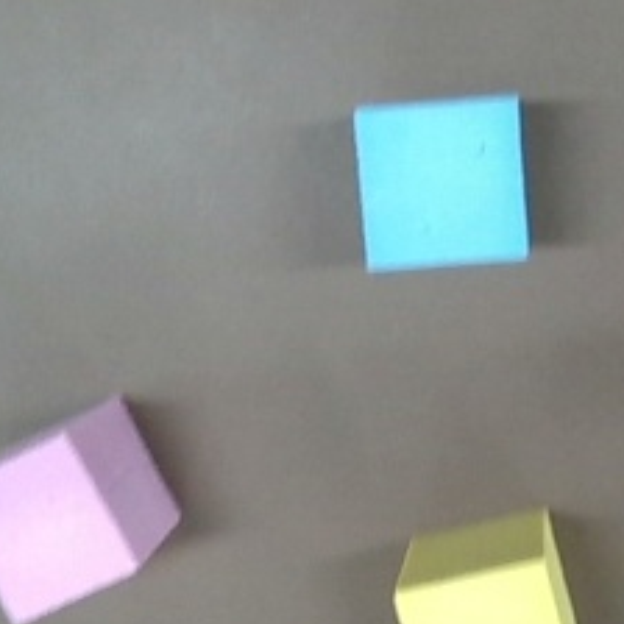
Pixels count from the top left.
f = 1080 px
[request] Quick one: the light blue block at (444,185) wider than 4 centimetres? (yes/no)
[reply] yes
[request] Across the image, toward the pink block at (65,513), which way does the yellow block at (486,617) need to go? Left or right?
[reply] left
[request] Which side is the light blue block at (444,185) on compared to the pink block at (65,513) in the image, right or left?
[reply] right
[request] To head to the light blue block at (444,185), should the pink block at (65,513) move down or up in the image?
[reply] up
